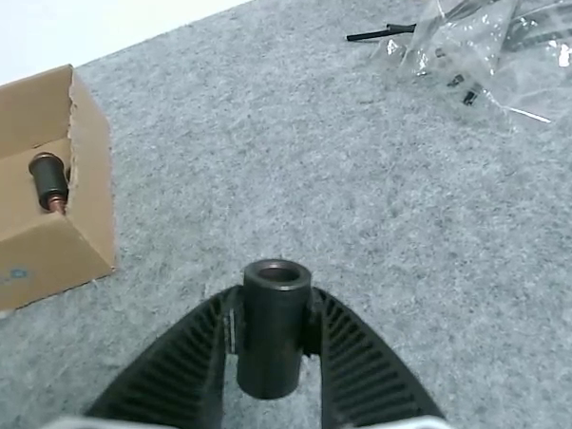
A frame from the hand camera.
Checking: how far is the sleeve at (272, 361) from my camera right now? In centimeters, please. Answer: 12.5 cm
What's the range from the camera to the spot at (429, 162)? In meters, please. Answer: 0.249 m
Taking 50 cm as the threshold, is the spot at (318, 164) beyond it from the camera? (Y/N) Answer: N
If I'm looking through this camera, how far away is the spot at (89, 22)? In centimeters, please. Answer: 38.9 cm
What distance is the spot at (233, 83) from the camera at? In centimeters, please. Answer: 33.9 cm
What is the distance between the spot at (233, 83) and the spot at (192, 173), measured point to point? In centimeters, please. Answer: 9.7 cm
